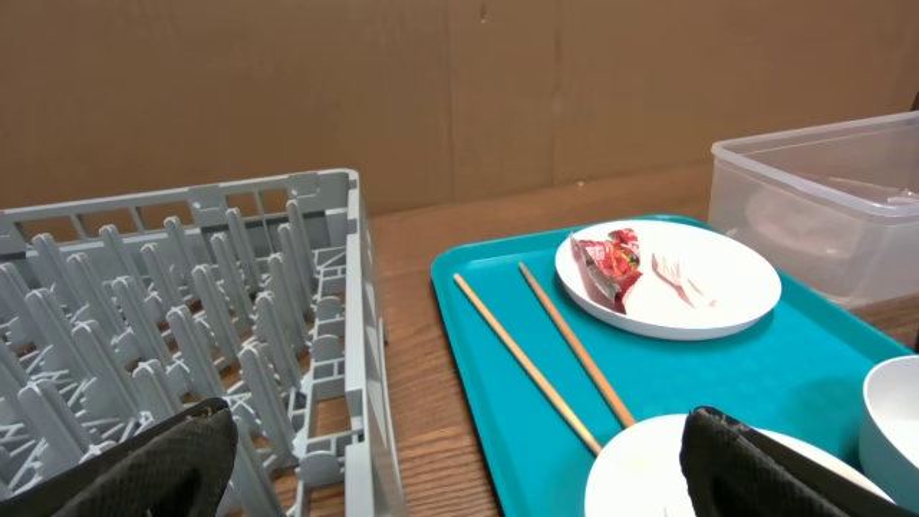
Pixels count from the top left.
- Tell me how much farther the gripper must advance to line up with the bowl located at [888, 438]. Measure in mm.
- The bowl located at [888, 438]: 90 mm.
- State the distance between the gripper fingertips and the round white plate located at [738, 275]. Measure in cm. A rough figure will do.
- Close to 40 cm.
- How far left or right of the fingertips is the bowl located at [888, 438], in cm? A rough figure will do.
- Around 20 cm to the right.
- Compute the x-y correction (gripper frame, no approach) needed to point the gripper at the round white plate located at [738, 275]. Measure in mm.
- It's 245 mm to the right and 120 mm down.
